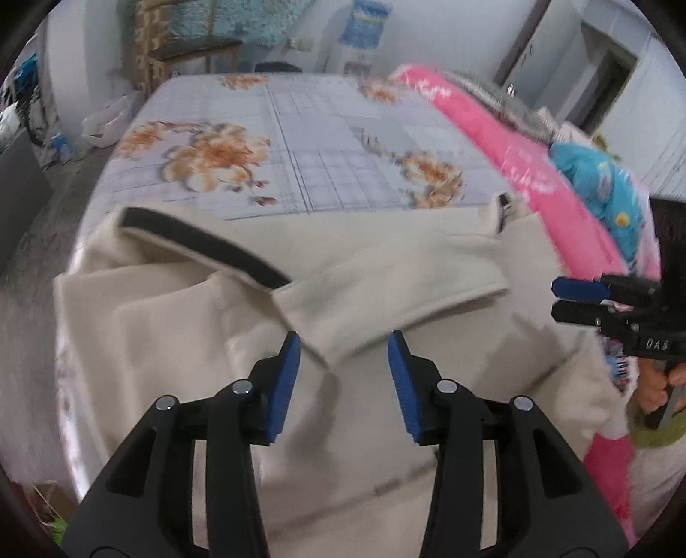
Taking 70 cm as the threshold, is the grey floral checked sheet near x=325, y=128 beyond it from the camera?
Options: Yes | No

No

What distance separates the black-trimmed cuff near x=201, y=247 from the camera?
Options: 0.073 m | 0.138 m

0.138 m

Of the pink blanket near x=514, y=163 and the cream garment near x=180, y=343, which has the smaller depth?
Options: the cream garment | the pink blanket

the cream garment

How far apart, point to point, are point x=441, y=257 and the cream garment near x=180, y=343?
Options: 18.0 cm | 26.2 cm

18.0 cm

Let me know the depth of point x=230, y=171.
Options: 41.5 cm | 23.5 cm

23.5 cm

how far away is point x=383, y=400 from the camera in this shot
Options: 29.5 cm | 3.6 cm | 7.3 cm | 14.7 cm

14.7 cm

